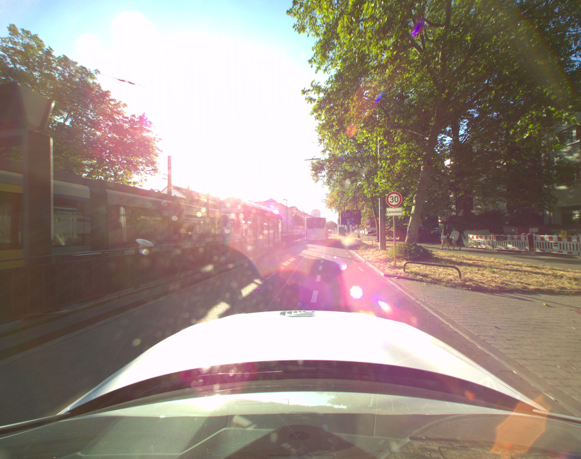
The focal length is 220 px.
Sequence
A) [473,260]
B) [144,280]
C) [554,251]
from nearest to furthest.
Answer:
[144,280] → [473,260] → [554,251]

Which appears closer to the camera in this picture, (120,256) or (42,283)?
(42,283)

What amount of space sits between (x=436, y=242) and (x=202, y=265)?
26460 mm

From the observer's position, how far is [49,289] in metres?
3.47

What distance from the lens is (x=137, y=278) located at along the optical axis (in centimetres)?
495

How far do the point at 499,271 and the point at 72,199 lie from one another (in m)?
12.9

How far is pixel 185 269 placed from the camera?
6645 mm

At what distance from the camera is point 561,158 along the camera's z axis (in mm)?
16358

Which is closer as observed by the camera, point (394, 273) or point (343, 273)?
point (394, 273)

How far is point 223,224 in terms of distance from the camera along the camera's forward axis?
11931mm

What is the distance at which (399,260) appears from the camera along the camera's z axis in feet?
32.3

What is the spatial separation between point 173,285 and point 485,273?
29.0 feet

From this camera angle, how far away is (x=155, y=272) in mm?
5524

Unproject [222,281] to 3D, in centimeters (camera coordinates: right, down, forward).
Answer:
(-214, 156, 643)

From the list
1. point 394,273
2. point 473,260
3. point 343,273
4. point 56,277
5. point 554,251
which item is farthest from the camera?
point 554,251

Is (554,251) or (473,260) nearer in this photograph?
(473,260)

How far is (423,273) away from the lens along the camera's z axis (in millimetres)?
6662

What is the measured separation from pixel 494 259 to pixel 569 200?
1284 centimetres

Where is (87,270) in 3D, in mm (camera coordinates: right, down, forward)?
(-3820, 777, 4017)

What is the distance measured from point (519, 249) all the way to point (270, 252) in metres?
15.3

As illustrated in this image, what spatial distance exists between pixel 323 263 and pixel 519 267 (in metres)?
6.94

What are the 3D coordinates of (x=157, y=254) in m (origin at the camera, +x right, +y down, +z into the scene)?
(-3.51, 0.66, 5.57)

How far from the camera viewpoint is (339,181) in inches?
849
